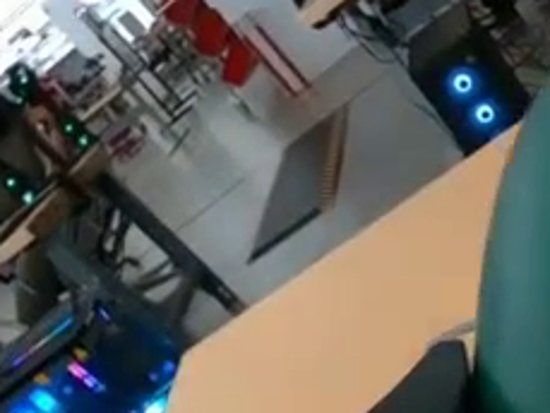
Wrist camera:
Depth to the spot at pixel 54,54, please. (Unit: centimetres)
roughly 515.9 centimetres

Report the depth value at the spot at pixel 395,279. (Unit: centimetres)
roughly 73.7 centimetres

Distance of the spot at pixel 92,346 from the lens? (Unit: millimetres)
roughly 2674 millimetres

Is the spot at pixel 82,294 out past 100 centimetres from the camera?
yes

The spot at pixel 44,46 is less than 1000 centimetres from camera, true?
yes

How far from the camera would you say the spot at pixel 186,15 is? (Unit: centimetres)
roughly 522.0 centimetres

